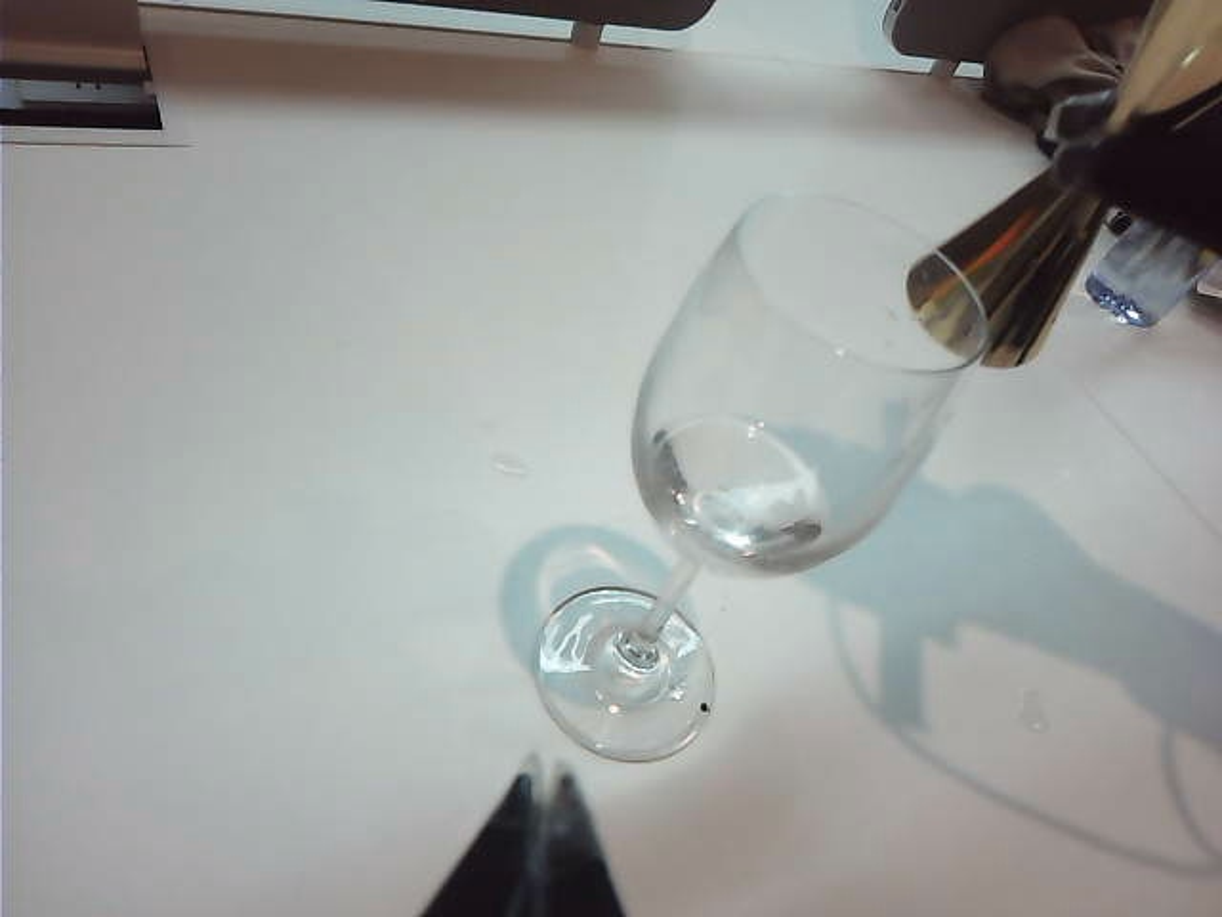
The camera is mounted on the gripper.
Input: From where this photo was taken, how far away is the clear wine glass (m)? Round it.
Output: about 0.19 meters
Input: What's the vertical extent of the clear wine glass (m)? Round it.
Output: about 0.20 meters
